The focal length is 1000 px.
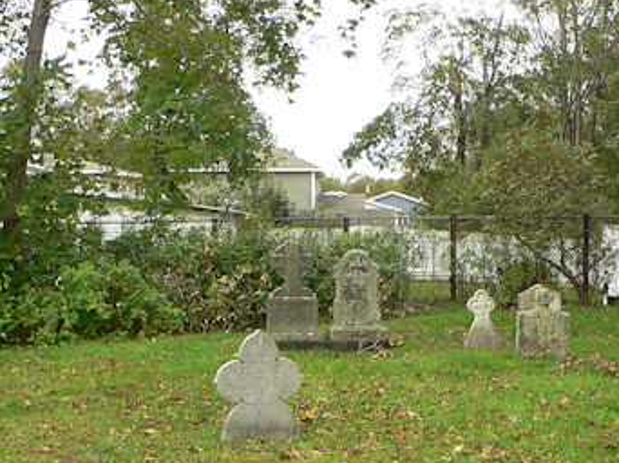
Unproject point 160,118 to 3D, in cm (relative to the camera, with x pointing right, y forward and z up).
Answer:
(-292, 1989, 219)

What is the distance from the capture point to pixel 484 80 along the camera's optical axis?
39.6m

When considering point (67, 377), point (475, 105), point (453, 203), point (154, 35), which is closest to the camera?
point (67, 377)

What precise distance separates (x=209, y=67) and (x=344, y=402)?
1089 centimetres

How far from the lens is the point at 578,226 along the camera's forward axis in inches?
834

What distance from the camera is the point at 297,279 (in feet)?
50.3

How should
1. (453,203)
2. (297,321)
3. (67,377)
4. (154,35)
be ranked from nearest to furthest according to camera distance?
(67,377) < (297,321) < (154,35) < (453,203)

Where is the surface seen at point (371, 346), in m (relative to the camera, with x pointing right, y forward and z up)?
(0.94, 14.94, -1.74)

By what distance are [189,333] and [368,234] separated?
5.04m

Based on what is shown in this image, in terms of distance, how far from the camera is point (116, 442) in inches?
359

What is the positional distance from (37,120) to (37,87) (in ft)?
1.87

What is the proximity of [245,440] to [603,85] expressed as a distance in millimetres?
28718

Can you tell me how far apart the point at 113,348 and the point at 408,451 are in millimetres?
7514

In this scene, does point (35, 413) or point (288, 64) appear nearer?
point (35, 413)

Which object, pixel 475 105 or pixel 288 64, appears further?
pixel 475 105

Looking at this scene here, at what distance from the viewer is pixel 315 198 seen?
191 ft

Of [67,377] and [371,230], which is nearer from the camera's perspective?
[67,377]

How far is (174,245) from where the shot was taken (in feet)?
62.7

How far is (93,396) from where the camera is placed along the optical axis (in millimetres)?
11355

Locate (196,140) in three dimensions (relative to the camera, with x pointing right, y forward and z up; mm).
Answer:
(-2326, 20873, 1865)

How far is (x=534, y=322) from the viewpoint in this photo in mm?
13446

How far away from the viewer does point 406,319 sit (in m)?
18.5

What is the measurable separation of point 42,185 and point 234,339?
4.67m
